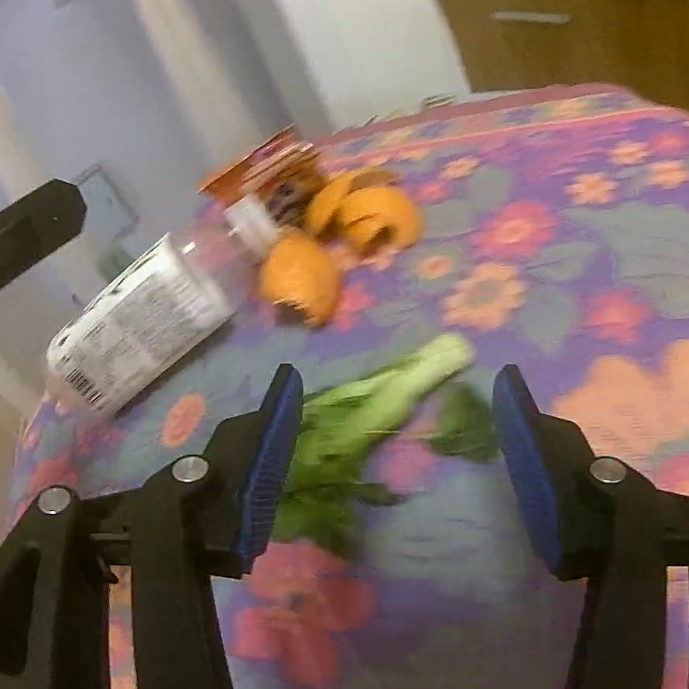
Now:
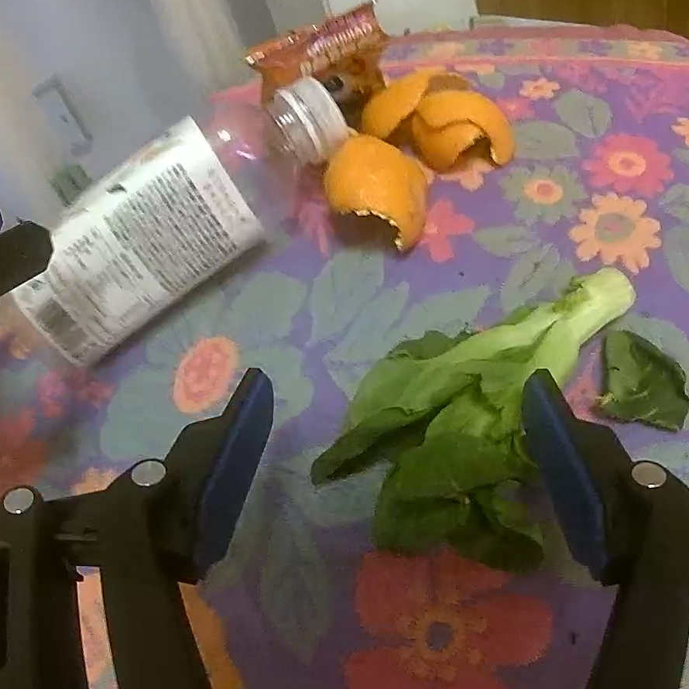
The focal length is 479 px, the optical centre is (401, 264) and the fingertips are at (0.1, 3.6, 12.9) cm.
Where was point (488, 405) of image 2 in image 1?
[323, 436]
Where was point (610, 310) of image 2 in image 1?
[444, 366]
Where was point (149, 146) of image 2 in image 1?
[138, 258]
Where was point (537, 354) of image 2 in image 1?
[371, 401]
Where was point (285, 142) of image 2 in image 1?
[235, 248]
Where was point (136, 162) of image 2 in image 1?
[129, 271]
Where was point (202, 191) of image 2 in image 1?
[174, 290]
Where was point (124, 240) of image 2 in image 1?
[124, 327]
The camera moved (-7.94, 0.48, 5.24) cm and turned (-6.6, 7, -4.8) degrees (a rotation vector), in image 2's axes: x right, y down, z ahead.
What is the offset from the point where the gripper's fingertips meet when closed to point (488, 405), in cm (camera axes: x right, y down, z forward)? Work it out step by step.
In image 1: (323, 436)
Lens distortion: small
Without the rotation = (323, 436) rotated by (6.6, -7, 4.8) degrees = (253, 371)
Shift in x = 253 - 488 = -235 px
Pixels from centre = 253 - 401 = -148 px
Depth = (focal length · move right - pixels from centre · move ahead) / shift = (479 · (-7.94) - (-148) · 5.24) / (-235) = (-3803.26 - (-775.52)) / (-235) = -3027.74 / (-235) = 12.9 cm
Right of the camera ≈ 2.4 cm
Down from the camera ≈ 4.0 cm
Offset = (right, down, depth) - fingertips = (2.4, 4.0, 12.9) - (0.1, 3.6, 12.9) = (2.3, 0.4, 0.0) cm
If I closed now, would that point be between the fingertips? maybe
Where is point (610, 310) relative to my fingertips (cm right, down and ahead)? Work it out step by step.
In image 1: (444, 366)
Lens distortion: noticeable, but triangulation still works here
Without the rotation = (444, 366) rotated by (6.6, -7, 4.8) degrees = (379, 310)
Shift in x = 379 - 610 = -231 px
Pixels from centre = 379 - 401 = -22 px
Depth = (focal length · move right - pixels from centre · move ahead) / shift = (479 · (-7.94) - (-22) · 5.24) / (-231) = (-3803.26 - (-115.28)) / (-231) = -3687.98 / (-231) = 16.0 cm
Right of the camera ≈ 7.5 cm
Down from the camera ≈ 1.6 cm
Offset = (right, down, depth) - fingertips = (7.5, 1.6, 16.0) - (0.1, 3.6, 12.9) = (7.4, -2.0, 3.1) cm
If I closed now, would that point be between the fingertips? no
